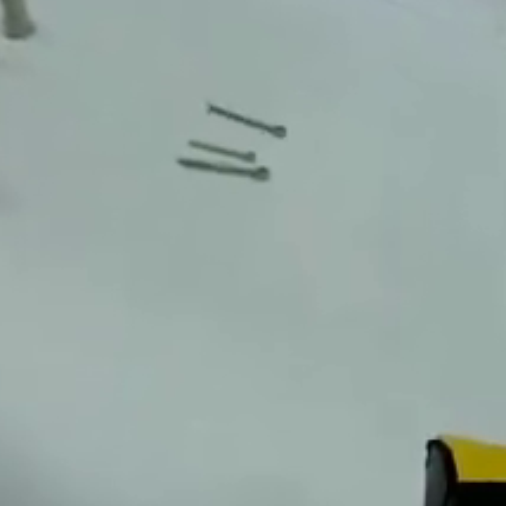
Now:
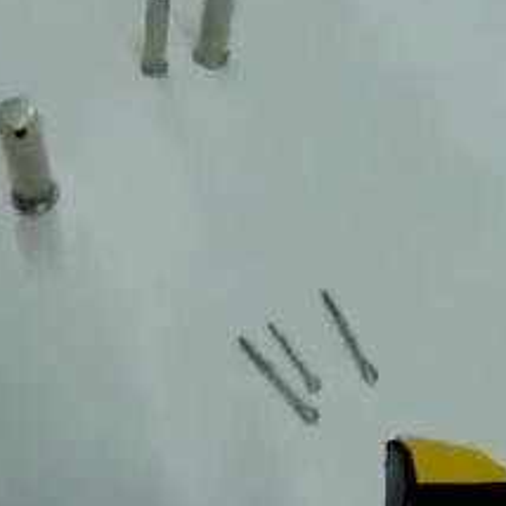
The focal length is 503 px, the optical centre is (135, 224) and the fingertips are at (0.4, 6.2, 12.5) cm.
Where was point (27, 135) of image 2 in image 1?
out of view
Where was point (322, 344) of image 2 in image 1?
[235, 133]
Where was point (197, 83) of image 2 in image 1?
[25, 51]
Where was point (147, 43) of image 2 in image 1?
out of view
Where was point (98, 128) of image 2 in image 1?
out of view
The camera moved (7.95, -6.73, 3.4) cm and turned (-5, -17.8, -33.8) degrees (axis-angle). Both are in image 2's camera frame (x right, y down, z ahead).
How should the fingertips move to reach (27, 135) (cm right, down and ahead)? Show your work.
In image 1: out of view, so can't triangulate
Depth ≈ 21.7 cm
Right of the camera ≈ -4.8 cm
Down from the camera ≈ -4.0 cm
Offset = (right, down, depth) - fingertips = (-4.8, -4.0, 21.7) - (0.4, 6.2, 12.5) = (-5.2, -10.2, 9.2) cm
Would closing now pinch that exact spot? no
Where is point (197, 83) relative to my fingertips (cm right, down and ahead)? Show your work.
In image 1: (25, 51)
Lens distortion: large, but it mostly cancels out here
Without the rotation = (25, 51) rotated by (5, 17.8, 33.8) degrees = (307, 12)
Parallax in x = 307 - 197 = 110 px
Pixels from centre = 307 - 135 = 172 px
Depth = (focal length × move right - pixels from centre × move ahead) / parallax = (503 × 7.95 - 172 × 3.4) / 110 = (3998.85 - 584.8) / 110 = 3414.05 / 110 = 31.0 cm
Right of the camera ≈ 3.9 cm
Down from the camera ≈ -9.0 cm
Offset = (right, down, depth) - fingertips = (3.9, -9.0, 31.0) - (0.4, 6.2, 12.5) = (3.5, -15.2, 18.5) cm
Would closing now pinch that exact spot? no
